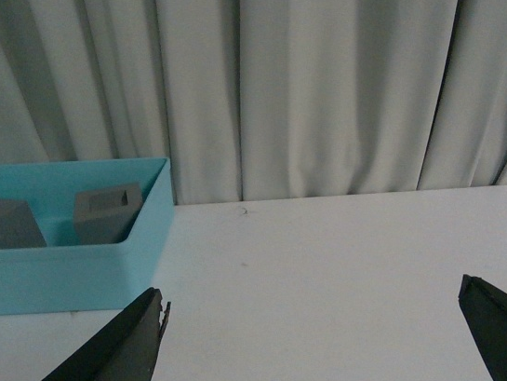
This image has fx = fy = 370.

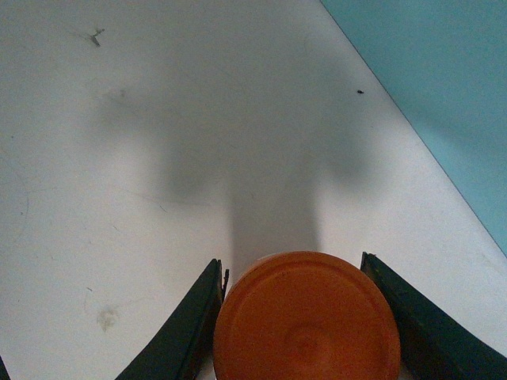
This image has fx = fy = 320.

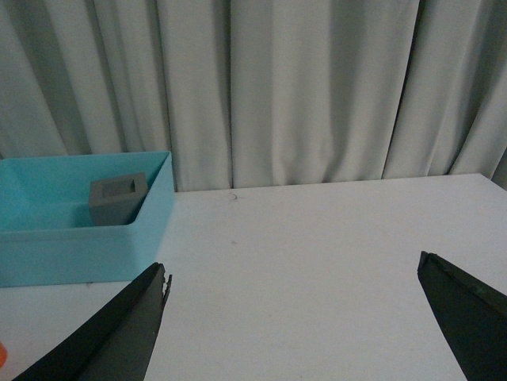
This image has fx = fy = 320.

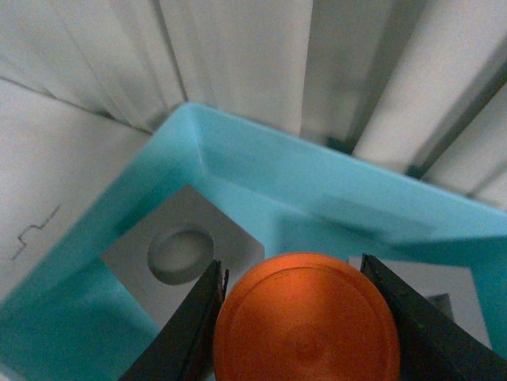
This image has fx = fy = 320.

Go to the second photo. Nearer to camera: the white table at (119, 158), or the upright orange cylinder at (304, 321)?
the upright orange cylinder

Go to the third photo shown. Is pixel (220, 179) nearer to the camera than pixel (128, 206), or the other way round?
pixel (128, 206)

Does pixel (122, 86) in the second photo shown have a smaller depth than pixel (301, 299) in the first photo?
yep

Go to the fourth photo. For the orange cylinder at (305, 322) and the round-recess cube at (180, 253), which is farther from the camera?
the round-recess cube

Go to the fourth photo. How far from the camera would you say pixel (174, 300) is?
around 21.0cm

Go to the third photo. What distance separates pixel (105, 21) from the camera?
around 48.4cm

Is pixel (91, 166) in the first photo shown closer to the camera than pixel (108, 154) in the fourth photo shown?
nope

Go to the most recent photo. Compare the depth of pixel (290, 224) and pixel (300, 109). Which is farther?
pixel (290, 224)

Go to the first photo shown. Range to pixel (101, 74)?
around 55.4cm

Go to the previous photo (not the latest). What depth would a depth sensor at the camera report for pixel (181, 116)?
around 56.9cm

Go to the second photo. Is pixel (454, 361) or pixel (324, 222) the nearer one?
pixel (454, 361)

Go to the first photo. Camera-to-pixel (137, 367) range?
around 8.3cm

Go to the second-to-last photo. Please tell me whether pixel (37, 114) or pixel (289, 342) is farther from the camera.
pixel (37, 114)

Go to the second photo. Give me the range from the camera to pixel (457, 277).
around 16.1cm

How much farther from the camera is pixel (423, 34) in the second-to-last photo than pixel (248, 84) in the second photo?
36.0cm

